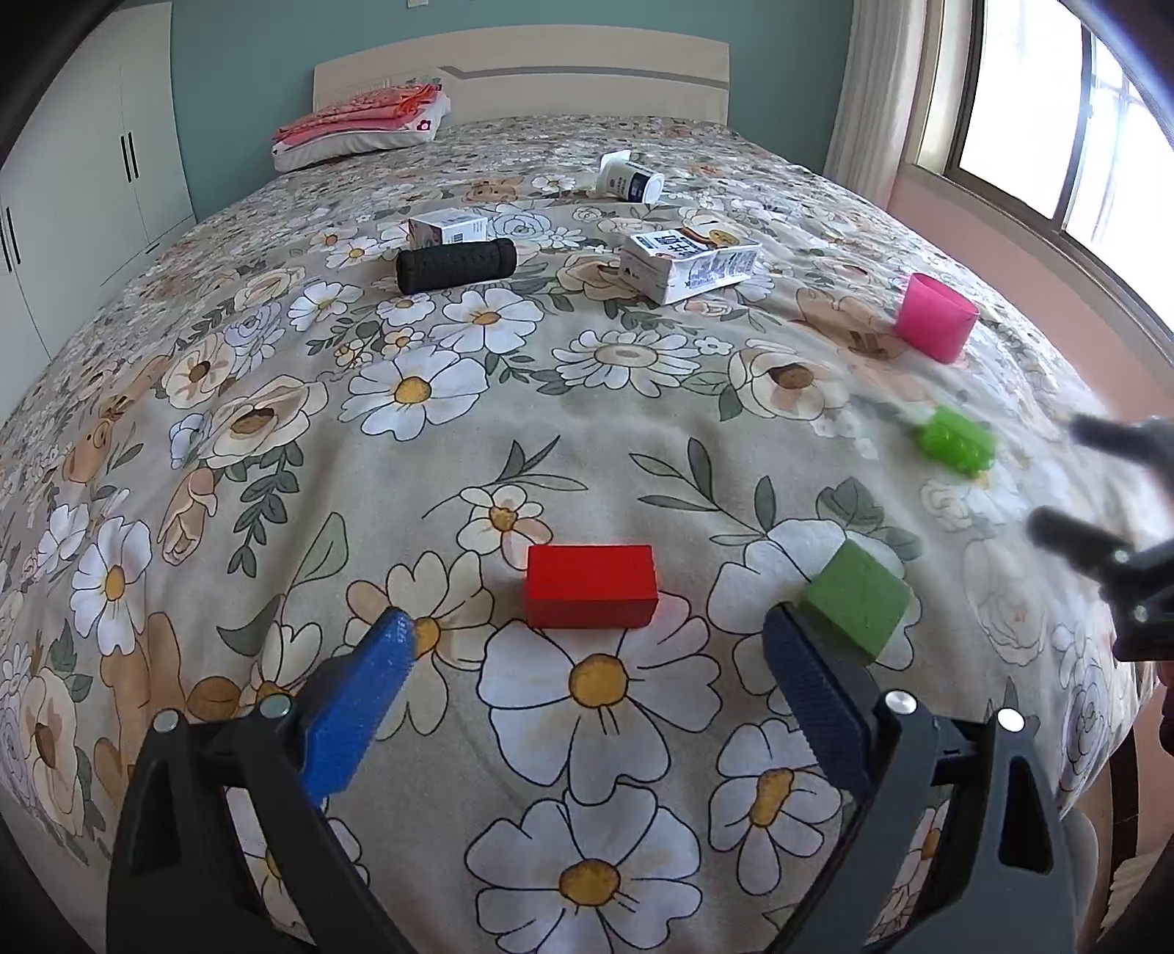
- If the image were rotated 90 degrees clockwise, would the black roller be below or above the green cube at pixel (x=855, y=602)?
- Above.
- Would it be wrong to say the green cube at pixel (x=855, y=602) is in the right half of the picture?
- No.
